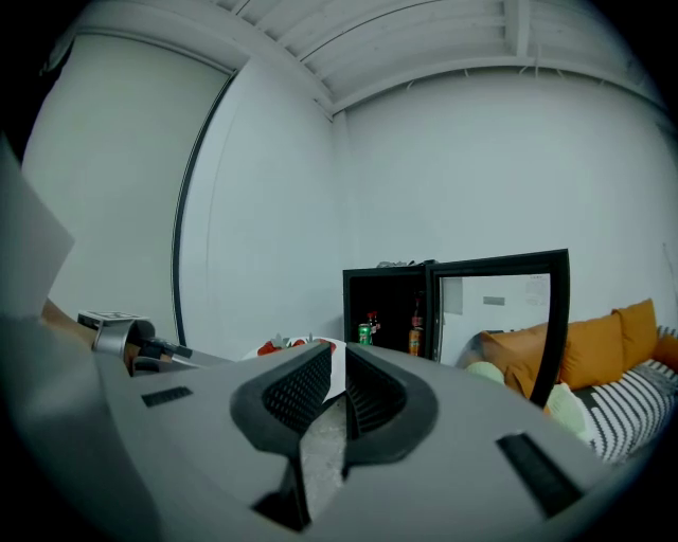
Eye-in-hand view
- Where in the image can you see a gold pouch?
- I don't see any gold pouch in this image.
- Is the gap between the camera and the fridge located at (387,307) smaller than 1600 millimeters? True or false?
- true
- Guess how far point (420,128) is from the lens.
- 850 millimeters
